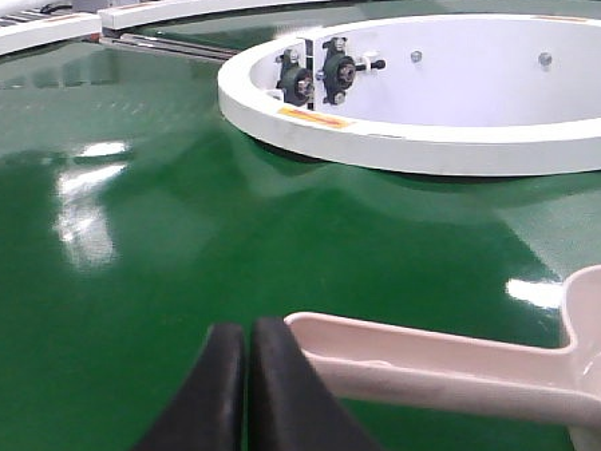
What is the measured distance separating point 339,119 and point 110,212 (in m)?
0.235

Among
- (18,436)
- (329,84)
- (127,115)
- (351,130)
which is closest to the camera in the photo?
(18,436)

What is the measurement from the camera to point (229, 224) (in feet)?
1.724

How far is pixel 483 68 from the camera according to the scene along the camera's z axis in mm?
1112

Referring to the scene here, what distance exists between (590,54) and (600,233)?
61.2 cm

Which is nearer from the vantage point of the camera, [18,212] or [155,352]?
[155,352]

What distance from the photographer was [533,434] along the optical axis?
32.2cm

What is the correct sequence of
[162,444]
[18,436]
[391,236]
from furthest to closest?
[391,236] → [18,436] → [162,444]

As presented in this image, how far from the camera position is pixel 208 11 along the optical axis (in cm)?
146.9

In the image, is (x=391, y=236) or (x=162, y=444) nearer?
(x=162, y=444)

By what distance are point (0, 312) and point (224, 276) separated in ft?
0.485

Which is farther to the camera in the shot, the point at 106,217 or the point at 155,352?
the point at 106,217

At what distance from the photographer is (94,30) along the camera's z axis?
128.5cm

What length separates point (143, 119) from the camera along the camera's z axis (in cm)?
77.9

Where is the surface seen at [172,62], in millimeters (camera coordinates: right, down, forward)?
(-213, -270, 1067)

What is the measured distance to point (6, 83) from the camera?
0.970 m

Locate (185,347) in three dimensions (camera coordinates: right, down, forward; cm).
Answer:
(-6.8, 7.2, 38.5)

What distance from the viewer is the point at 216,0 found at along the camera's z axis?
1483mm

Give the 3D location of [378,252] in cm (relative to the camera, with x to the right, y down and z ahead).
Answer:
(5.5, 1.9, 48.0)

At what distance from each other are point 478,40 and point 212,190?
2.267 feet

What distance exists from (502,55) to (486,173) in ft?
1.931

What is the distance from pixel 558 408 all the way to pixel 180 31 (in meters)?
1.219

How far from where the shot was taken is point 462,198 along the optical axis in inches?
21.84
